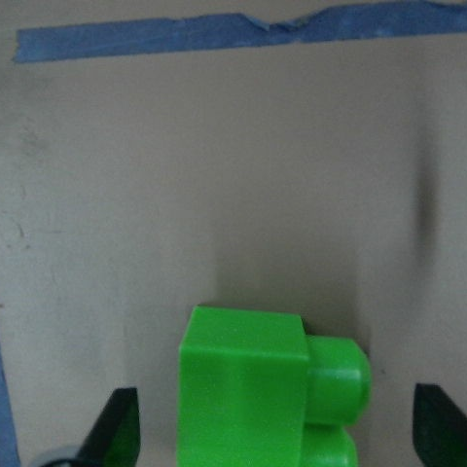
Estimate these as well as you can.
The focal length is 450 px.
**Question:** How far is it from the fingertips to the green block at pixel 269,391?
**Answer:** It's 32 mm.

